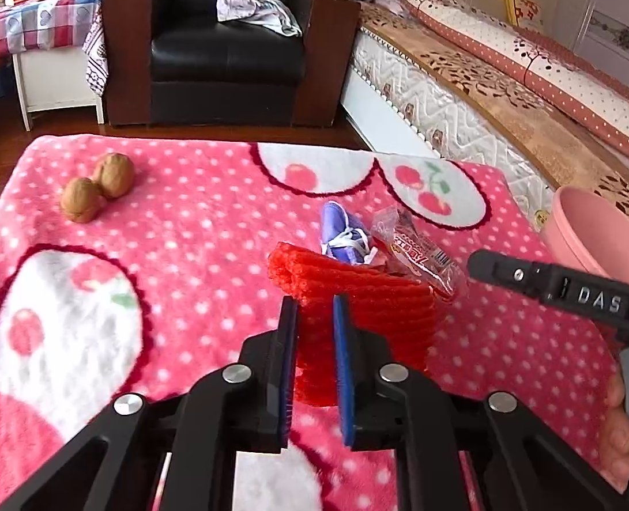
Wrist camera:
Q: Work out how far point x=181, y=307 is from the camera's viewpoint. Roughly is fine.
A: Maybe 0.21 meters.
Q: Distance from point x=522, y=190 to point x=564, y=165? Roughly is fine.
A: The distance is about 0.11 meters.
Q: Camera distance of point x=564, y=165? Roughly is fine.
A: Roughly 0.50 meters from the viewpoint.
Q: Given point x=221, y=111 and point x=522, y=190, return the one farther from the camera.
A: Point x=221, y=111, it's more distant.
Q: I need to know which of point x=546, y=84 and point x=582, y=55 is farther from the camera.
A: Point x=582, y=55.
